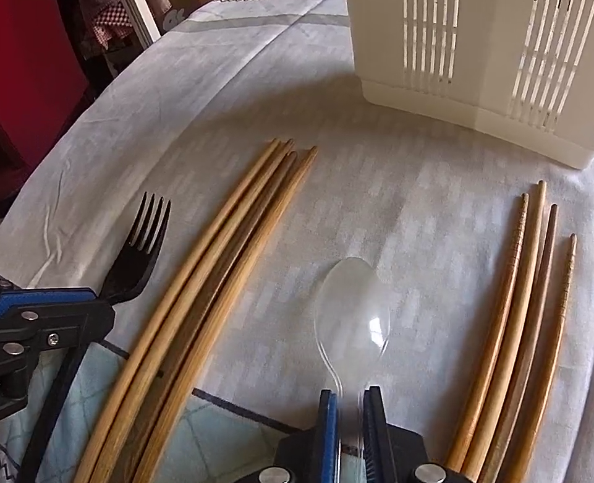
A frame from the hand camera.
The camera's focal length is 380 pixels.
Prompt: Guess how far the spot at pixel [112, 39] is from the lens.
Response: about 41.7 in

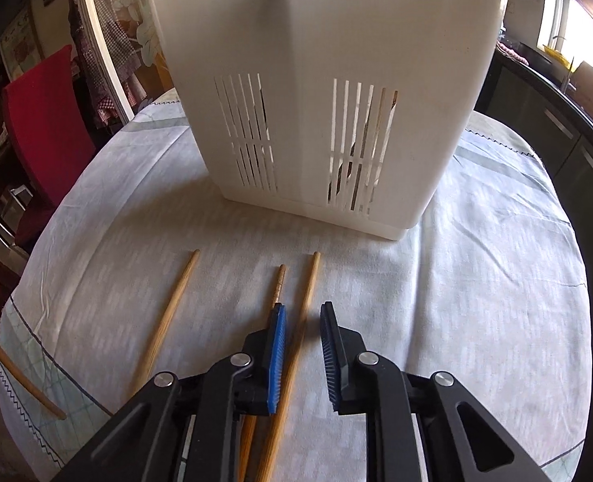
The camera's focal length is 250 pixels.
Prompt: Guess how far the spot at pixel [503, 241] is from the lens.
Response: about 5.7 in

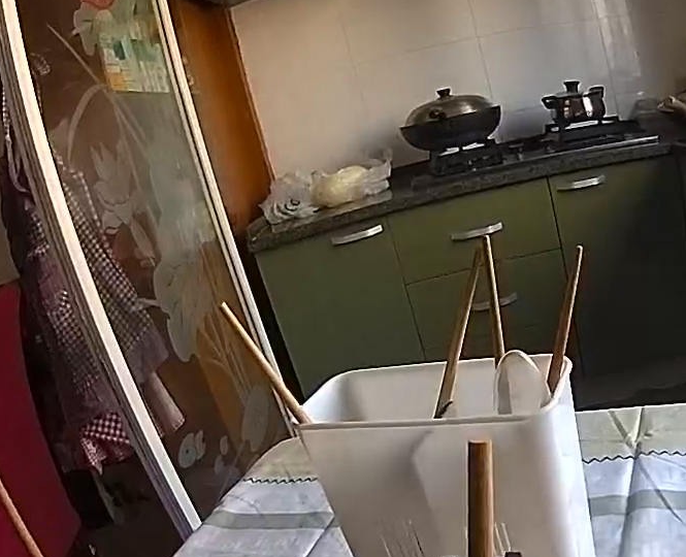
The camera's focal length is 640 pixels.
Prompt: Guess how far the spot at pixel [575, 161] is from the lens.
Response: about 67.7 in

